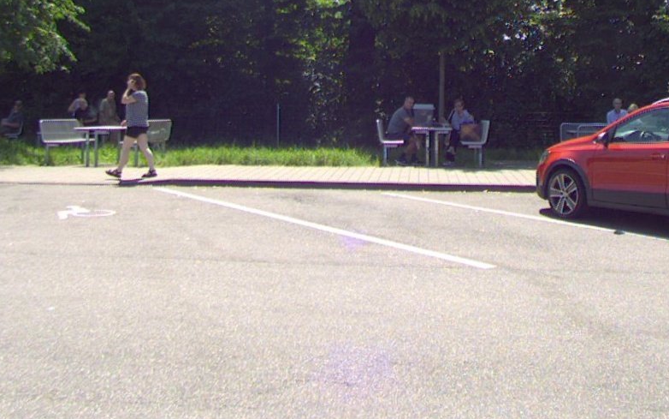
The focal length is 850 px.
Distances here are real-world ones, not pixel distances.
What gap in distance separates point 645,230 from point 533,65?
1593 centimetres

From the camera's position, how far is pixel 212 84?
28510mm

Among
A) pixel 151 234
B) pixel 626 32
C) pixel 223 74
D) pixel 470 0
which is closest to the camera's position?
pixel 151 234

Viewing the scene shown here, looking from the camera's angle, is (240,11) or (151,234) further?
(240,11)

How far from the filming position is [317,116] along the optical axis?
27486 mm

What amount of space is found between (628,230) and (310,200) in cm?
419

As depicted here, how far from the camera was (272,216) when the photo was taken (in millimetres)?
10157

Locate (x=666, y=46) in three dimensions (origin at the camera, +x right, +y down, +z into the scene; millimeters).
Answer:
(9312, -4349, 23297)

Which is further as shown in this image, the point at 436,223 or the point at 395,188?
the point at 395,188

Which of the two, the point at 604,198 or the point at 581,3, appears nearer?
the point at 604,198

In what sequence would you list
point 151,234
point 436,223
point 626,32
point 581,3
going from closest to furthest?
point 151,234 < point 436,223 < point 626,32 < point 581,3

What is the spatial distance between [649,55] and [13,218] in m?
18.8

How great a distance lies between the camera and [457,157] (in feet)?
59.9

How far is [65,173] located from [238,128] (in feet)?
47.6

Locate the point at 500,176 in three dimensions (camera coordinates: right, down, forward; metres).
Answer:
(2.65, -0.51, 13.66)

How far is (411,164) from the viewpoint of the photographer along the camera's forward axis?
53.0 feet

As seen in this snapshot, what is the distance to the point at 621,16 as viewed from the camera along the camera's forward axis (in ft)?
79.4

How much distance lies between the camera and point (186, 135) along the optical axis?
93.7ft

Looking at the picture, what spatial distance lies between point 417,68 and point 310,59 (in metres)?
7.72

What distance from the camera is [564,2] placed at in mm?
26602

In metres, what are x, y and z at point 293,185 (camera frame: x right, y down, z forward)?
(-0.63, -0.36, 13.17)

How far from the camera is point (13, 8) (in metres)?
18.5

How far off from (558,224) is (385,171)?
4890 mm
